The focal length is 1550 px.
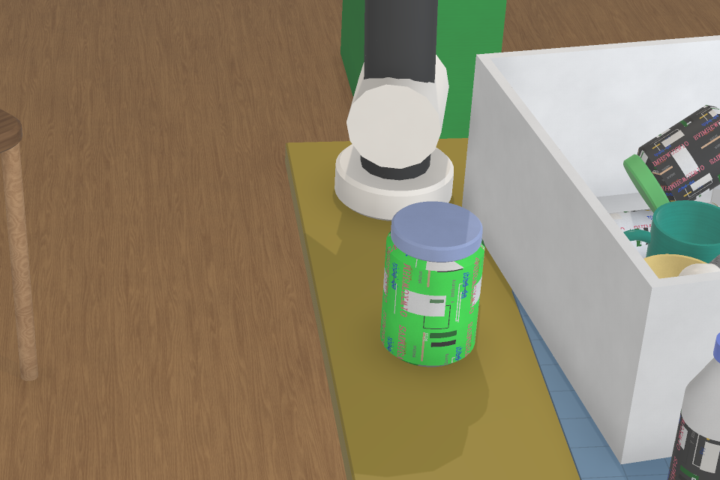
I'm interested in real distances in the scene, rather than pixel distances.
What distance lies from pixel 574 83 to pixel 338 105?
6.203 ft

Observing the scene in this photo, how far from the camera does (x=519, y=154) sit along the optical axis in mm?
1385

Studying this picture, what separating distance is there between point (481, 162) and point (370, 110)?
11.7cm

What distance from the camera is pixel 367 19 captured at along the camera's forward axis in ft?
4.823

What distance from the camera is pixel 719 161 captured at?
140.5 centimetres

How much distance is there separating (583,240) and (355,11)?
6.935ft

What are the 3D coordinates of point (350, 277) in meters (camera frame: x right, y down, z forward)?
(-0.009, 0.035, 1.449)

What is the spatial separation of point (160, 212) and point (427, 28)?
1575mm

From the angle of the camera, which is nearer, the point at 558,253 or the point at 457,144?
the point at 558,253

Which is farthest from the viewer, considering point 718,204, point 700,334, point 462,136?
point 462,136

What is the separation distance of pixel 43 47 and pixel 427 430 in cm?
248.2

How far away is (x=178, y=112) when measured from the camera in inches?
130.26

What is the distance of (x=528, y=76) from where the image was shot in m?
1.485

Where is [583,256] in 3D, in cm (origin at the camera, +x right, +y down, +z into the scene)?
(18.2, 1.3, 126.6)

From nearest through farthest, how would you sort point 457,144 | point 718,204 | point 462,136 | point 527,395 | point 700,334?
point 700,334, point 527,395, point 718,204, point 457,144, point 462,136

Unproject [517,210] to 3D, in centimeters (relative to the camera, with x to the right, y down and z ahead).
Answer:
(14.2, -2.7, 140.5)

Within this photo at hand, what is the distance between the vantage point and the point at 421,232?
4.231 ft

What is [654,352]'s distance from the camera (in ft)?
3.873

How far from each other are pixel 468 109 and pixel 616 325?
1710mm

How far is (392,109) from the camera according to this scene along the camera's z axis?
4.851 ft

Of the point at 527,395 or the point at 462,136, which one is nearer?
the point at 527,395

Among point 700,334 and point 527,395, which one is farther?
point 527,395

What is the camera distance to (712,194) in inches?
60.31
